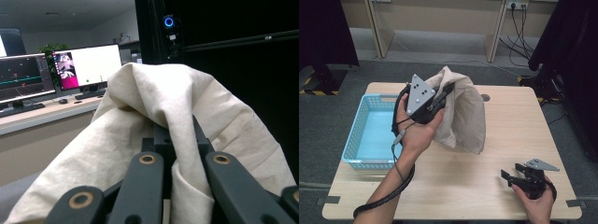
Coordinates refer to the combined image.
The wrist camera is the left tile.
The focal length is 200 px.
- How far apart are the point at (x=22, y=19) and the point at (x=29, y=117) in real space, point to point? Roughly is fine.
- 16ft.
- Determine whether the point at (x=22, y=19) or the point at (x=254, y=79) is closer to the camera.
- The point at (x=254, y=79).
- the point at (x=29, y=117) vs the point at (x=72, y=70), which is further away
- The point at (x=72, y=70).
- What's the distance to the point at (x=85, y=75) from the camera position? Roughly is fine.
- 6ft.
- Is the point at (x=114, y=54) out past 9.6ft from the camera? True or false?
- False.
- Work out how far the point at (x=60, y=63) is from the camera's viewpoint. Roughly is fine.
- 6ft.
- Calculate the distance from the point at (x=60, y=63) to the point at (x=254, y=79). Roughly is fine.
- 5ft.
